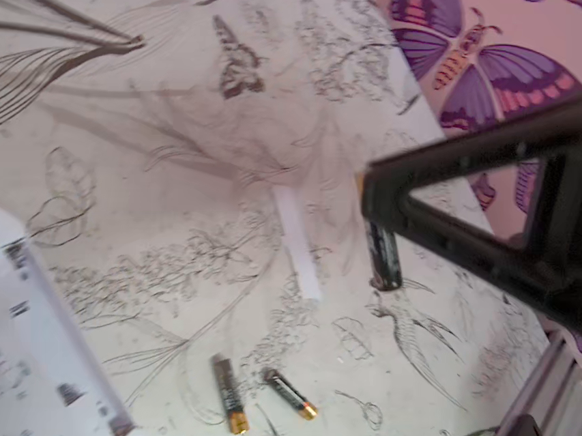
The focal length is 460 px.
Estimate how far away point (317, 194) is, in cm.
43.0
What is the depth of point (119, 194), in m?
0.301
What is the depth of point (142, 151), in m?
0.325
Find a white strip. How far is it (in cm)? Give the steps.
Position in the image: (284, 195)
Edge pixels: (284, 186), (309, 299)
Apparent span = √((309 − 284)² + (299 − 186)²) = 116 px
Actual span ≈ 9.6 cm
Depth = focal length × actual span / apparent span = 460 × 9.6 / 116 = 38.1 cm
